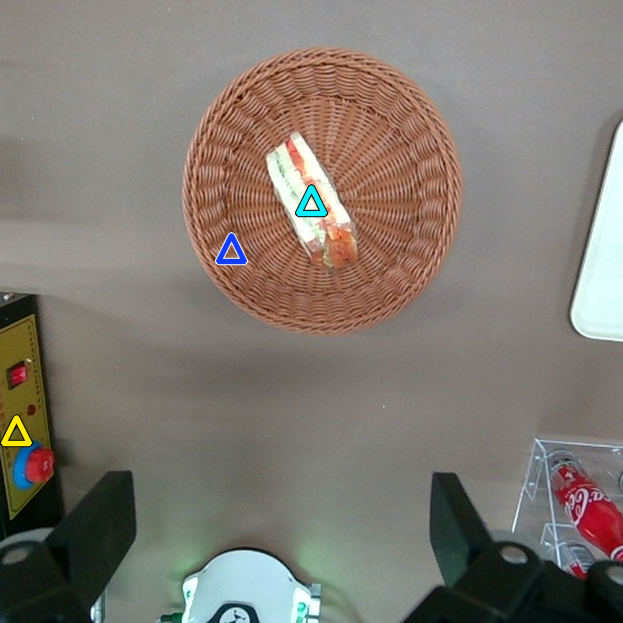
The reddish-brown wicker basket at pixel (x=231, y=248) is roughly 29 cm across.
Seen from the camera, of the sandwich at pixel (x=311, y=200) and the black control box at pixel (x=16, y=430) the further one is the black control box.
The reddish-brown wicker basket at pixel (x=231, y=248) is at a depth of 58 cm.
